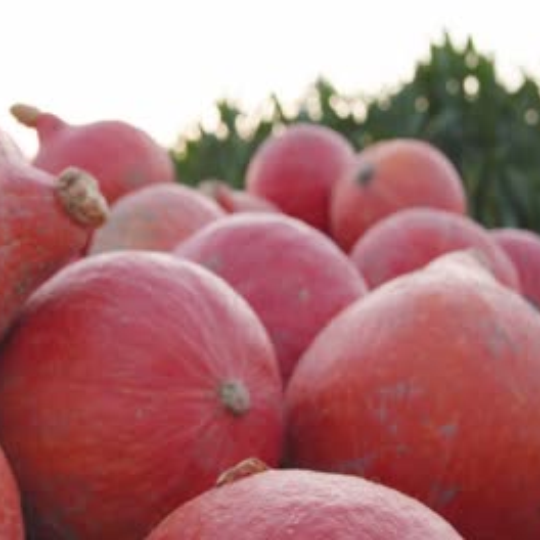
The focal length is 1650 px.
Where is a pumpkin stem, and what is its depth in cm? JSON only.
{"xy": [80, 197], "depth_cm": 93.1}
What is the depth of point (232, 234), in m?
1.174
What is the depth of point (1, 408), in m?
0.916
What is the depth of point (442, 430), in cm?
94.0
